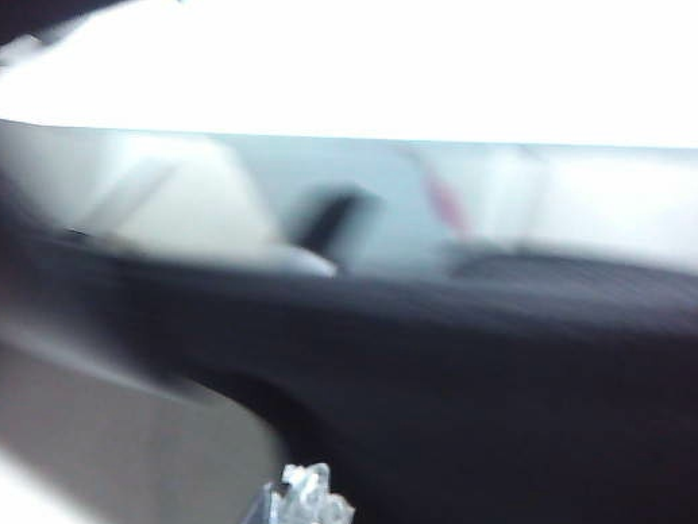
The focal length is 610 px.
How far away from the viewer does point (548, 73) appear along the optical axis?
548mm

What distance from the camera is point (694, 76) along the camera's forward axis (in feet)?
1.578

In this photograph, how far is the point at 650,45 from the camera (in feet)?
1.728

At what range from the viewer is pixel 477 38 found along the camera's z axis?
0.622 metres

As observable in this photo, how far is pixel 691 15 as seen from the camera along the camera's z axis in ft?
1.750

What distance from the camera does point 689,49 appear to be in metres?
0.505

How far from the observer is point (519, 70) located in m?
0.565
